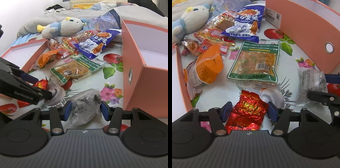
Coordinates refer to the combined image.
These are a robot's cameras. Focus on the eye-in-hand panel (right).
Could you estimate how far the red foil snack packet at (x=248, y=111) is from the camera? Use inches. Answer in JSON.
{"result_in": 5.7}
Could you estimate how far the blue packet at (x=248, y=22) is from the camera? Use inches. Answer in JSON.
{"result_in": 10.2}
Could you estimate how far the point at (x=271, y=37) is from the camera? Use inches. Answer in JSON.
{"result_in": 10.5}
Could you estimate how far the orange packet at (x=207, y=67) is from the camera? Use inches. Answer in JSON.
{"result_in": 6.3}
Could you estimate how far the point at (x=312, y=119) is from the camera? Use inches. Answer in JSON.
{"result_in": 3.1}
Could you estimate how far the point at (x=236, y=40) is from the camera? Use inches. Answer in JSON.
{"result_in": 10.1}
